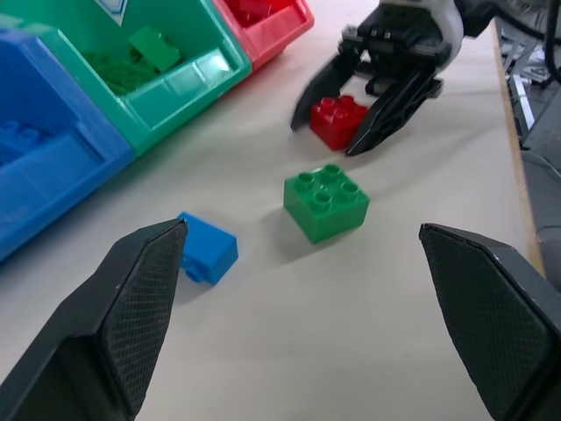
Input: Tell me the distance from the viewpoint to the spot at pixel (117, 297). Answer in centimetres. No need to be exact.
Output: It's about 6 cm away.
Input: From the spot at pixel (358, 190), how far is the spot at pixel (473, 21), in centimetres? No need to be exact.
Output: ~15 cm
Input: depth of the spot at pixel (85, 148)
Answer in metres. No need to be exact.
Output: Estimated at 0.16 m.
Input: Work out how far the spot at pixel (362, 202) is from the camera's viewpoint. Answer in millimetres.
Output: Around 169 mm.
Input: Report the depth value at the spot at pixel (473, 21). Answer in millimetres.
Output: Looks like 219 mm.
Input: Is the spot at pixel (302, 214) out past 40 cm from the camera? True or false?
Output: false
